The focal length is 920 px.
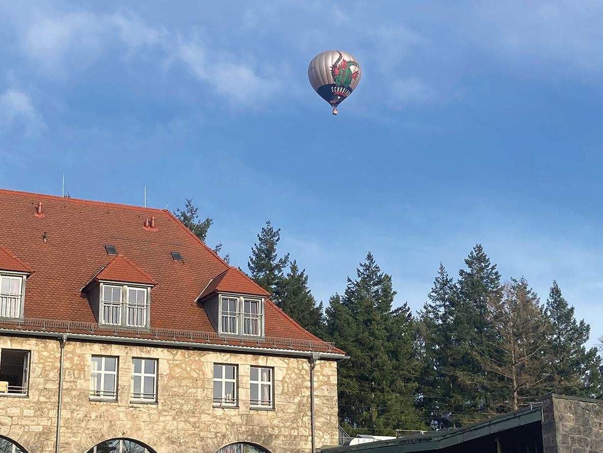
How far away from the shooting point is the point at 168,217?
36.7 meters

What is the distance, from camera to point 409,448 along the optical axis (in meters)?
25.0

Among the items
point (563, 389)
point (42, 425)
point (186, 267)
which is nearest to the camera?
point (42, 425)

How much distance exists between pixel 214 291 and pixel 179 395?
3707 millimetres

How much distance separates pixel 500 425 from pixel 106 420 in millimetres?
12822

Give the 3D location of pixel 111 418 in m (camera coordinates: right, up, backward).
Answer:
(-5.84, -5.90, -28.31)

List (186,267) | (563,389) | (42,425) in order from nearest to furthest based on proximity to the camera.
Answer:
(42,425) → (186,267) → (563,389)

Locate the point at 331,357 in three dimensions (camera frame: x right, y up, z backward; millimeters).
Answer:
(1046, -4529, -31953)

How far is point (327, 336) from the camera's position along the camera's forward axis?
54469 mm

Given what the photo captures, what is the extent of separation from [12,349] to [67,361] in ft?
5.49

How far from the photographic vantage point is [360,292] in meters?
60.3

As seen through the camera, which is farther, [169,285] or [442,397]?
[442,397]

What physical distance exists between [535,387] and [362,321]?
11195 millimetres

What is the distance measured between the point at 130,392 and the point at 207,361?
2721 mm

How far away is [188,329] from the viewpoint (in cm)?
3020

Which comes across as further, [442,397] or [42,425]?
[442,397]

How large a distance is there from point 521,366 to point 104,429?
34.4 metres

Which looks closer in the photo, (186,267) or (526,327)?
(186,267)

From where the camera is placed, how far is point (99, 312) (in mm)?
29203

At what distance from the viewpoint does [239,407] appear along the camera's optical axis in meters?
30.1

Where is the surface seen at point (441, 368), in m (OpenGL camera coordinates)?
(8.89, -9.04, -58.50)

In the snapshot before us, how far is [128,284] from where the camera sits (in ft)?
97.8

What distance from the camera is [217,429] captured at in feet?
97.1
